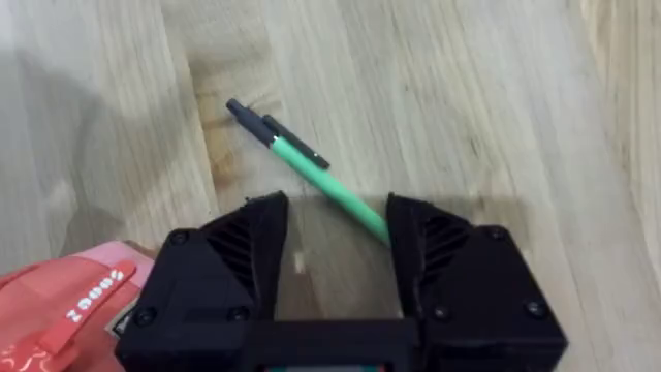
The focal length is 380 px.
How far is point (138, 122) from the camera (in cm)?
20.7
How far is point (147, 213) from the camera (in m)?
0.204
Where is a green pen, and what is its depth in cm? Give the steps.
Location: (266, 129)
Endpoints: (305, 177), (321, 157)
Apparent span = √((321 - 305)² + (177 - 157)²) = 26 px
Physical span ≈ 1.4 cm
Depth = focal length × physical span / apparent span = 380 × 1.4 / 26 = 20.5 cm
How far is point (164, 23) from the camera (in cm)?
21.1
